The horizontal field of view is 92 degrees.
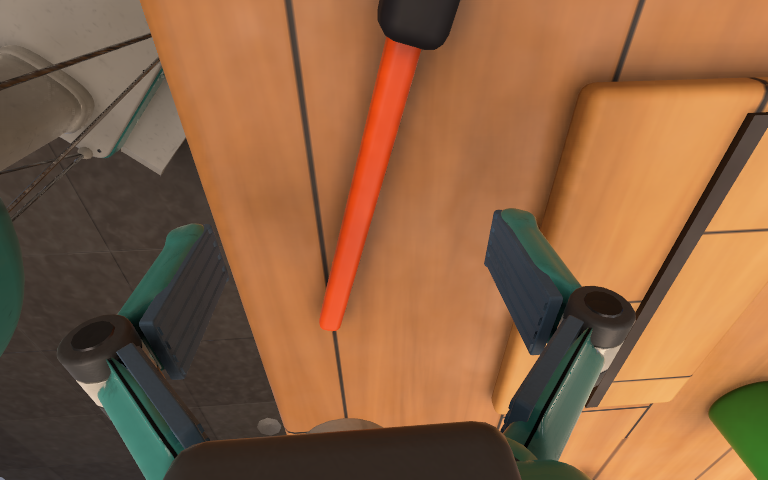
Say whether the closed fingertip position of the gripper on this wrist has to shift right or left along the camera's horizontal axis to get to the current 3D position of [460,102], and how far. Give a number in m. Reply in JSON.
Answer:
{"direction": "right", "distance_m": 0.039}

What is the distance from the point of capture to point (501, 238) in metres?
0.124

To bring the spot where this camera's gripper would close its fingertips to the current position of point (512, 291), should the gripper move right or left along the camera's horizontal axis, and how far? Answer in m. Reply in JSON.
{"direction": "right", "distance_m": 0.050}

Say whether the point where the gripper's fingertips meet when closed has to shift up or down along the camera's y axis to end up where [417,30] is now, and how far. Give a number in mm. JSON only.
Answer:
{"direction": "up", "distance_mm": 62}

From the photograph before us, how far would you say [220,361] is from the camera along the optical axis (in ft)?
5.519

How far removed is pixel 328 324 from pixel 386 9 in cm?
14.6

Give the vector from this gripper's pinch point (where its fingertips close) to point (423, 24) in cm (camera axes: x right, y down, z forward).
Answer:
(2.1, -6.3, -2.9)

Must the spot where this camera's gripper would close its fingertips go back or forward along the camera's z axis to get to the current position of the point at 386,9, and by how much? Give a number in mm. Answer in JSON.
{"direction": "back", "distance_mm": 30}

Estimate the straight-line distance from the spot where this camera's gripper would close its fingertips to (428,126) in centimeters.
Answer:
5.6

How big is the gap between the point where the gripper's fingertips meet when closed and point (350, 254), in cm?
3.5

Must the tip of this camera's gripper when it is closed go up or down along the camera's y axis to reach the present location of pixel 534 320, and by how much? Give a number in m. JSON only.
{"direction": "down", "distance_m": 0.022}

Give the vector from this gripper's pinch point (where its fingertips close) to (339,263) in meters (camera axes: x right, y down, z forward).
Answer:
(-0.011, 0.010, 0.037)

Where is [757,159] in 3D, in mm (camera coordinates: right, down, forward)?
(152, -33, 152)

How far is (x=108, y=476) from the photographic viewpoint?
88.69 inches

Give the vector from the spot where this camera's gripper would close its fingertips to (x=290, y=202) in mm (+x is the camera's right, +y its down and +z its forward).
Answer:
(-32, -18, 30)

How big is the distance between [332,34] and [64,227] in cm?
150.0

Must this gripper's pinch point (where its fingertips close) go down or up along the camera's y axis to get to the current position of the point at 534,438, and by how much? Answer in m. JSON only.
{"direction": "down", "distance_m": 0.038}

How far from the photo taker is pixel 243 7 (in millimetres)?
122

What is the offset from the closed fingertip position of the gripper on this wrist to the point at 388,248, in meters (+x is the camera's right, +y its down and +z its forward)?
(0.012, 0.003, 0.049)
